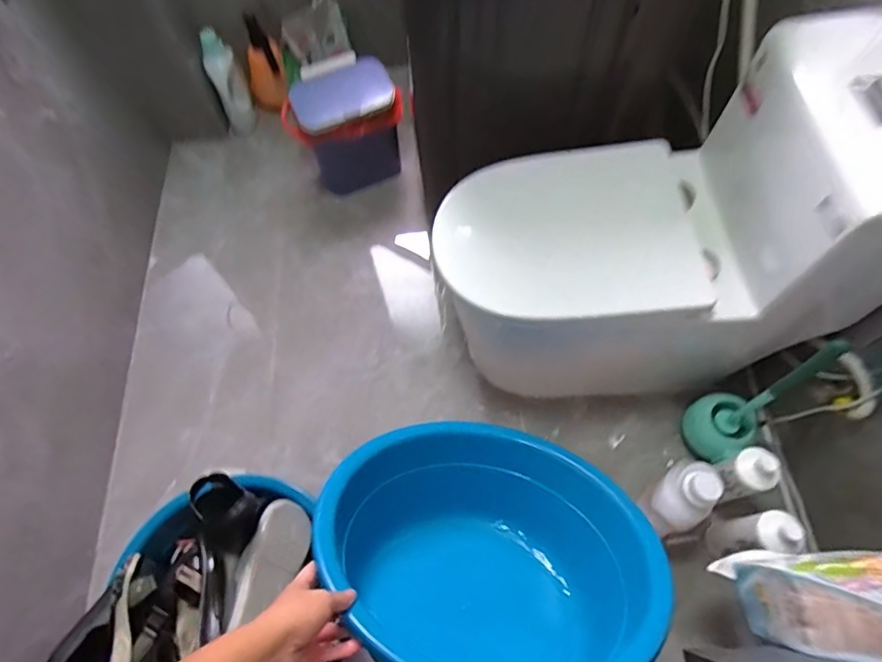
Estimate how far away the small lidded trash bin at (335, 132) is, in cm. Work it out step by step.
Edge pixels: (327, 72), (372, 185)
True size ≈ 33.0 cm
Size in pixels = √((372 - 327)² + (185 - 72)²) = 122 px
Focal length ≈ 520 px
Distance from the camera = focal length × true size / size in pixels = 520 × 33.0 / 122 = 140.7 cm
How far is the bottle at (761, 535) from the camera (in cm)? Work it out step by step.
Edge pixels: (704, 537), (805, 531)
True size ≈ 18.5 cm
Size in pixels = √((805 - 704)² + (537 - 531)²) = 101 px
Distance from the camera = focal length × true size / size in pixels = 520 × 18.5 / 101 = 95.2 cm
